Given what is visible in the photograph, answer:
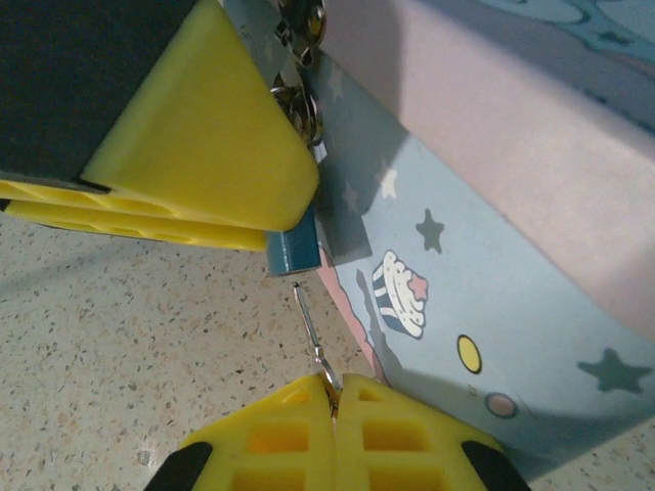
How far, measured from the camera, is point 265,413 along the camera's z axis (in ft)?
0.241

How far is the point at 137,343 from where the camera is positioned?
180mm

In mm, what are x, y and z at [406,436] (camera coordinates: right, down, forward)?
(14, 34, 72)

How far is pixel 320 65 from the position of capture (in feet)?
0.272

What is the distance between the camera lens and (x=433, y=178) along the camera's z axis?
6.3 centimetres

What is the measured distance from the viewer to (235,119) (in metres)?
0.069

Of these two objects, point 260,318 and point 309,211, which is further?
point 260,318

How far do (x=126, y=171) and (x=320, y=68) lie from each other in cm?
4.5

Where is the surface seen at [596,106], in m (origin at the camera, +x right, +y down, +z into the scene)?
(0.028, -0.015, 0.042)

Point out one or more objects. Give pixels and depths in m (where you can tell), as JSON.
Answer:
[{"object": "padlock", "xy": [289, 253], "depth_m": 0.084}, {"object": "key", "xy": [312, 331]}]

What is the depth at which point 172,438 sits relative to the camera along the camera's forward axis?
15.4 centimetres

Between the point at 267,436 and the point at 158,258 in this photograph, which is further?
the point at 158,258

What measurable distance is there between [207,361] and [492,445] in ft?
0.429

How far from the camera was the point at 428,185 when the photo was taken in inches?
2.53

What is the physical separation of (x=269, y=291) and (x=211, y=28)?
0.127 m

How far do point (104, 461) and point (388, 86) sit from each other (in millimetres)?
172

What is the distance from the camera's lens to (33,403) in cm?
17.7
